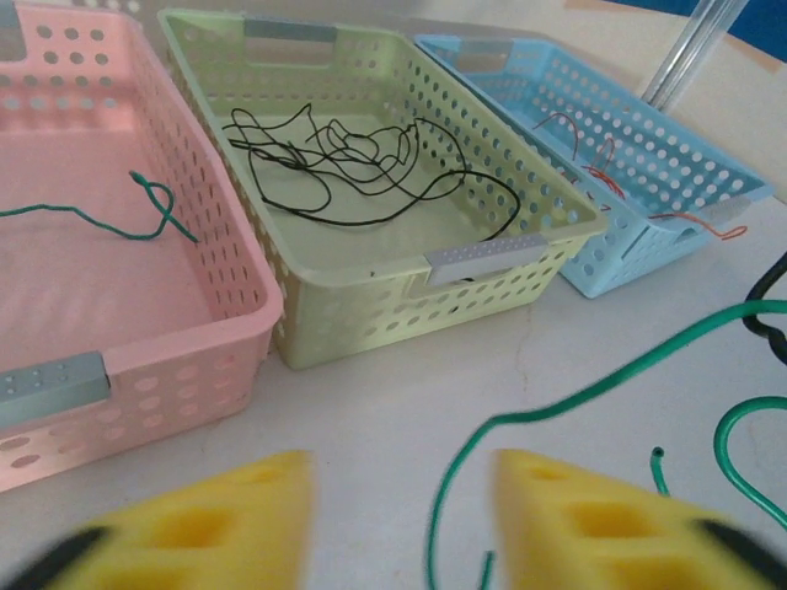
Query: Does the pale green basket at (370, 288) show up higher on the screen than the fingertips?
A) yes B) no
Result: A
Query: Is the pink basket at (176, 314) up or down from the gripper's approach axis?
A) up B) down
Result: B
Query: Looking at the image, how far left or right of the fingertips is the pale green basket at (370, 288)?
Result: 1.3cm to the left
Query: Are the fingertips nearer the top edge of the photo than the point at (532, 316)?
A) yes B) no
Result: B
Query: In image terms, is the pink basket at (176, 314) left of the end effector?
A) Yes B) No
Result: A
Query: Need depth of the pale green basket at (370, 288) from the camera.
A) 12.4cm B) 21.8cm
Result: B
